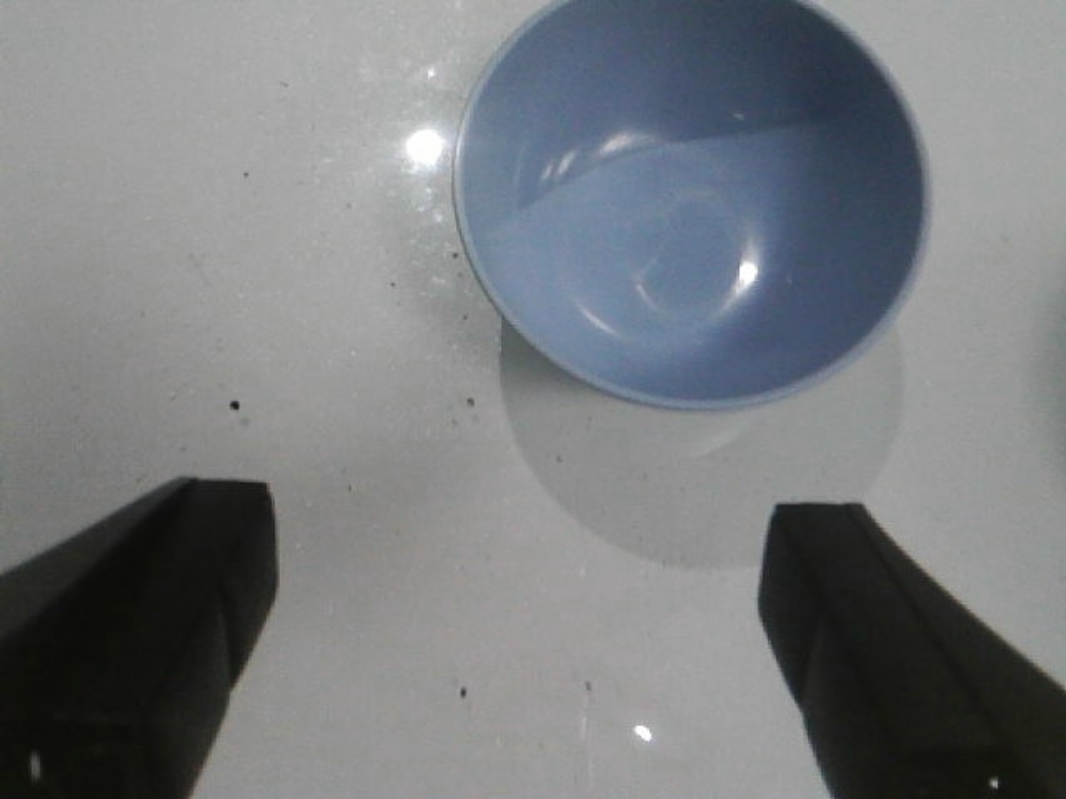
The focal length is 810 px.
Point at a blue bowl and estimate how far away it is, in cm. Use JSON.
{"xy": [690, 207], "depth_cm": 29.1}
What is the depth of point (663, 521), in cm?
26.3
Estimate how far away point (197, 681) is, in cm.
7.9
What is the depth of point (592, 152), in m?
0.29
